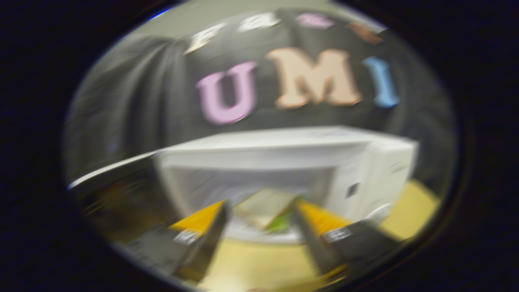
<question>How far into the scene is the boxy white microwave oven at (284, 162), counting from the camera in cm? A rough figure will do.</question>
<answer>14</answer>
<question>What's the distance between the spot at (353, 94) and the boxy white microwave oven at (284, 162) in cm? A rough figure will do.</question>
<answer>52</answer>
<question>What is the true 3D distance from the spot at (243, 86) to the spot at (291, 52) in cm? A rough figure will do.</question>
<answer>28</answer>
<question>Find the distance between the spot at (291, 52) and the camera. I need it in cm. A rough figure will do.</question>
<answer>39</answer>
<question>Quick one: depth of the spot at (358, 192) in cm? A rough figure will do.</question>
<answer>13</answer>
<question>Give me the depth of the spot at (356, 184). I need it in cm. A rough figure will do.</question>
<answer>14</answer>
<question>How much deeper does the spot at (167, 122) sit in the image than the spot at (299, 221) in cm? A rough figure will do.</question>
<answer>53</answer>
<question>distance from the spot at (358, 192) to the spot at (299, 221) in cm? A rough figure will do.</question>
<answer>10</answer>
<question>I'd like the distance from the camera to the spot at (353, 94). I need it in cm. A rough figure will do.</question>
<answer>39</answer>
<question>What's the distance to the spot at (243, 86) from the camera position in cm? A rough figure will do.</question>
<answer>49</answer>
